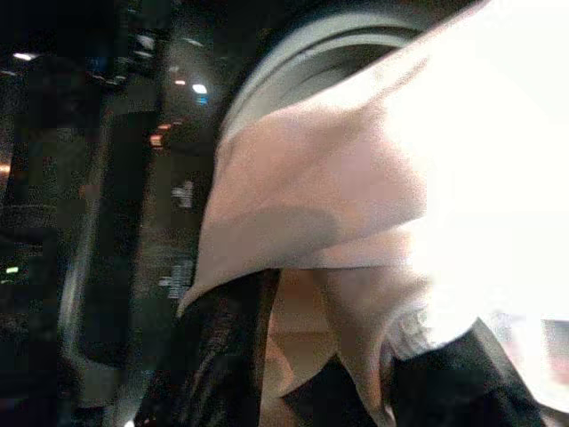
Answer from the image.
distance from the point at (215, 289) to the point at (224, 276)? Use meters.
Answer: Approximately 0.003m
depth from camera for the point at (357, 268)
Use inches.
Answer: Approximately 2.6in
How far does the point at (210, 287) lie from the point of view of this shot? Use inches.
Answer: Approximately 2.8in
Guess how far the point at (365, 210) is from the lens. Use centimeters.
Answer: Approximately 6.5cm
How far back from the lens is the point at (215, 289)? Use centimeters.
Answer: Approximately 6.9cm
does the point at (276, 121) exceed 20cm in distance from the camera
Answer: Nope
